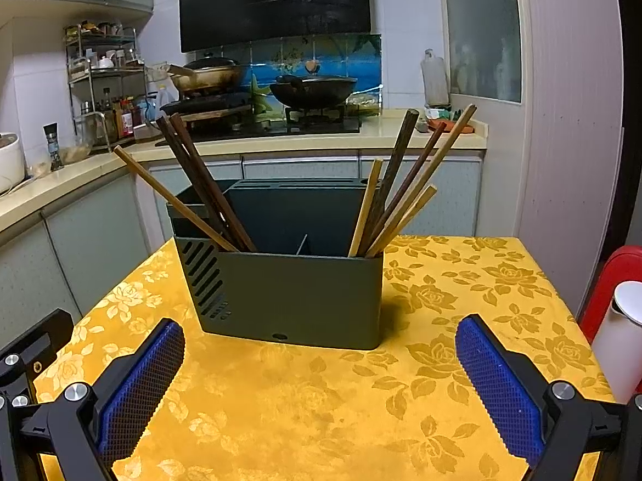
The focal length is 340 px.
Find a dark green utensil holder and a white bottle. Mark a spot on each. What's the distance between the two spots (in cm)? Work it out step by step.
Dark green utensil holder: at (302, 292), depth ≈ 32.0 cm
White bottle: at (433, 64), depth ≈ 123.1 cm
Offset in the image plane ≈ 88.6 cm
Depth offset = 123.1 − 32.0 = 91.1 cm
Straight-line distance = √(offset in the image plane² + depth offset²) = √(88.6² + 91.1²) = 127.1 cm
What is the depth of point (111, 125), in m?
1.203
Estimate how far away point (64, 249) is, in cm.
76.5
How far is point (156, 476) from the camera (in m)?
0.197
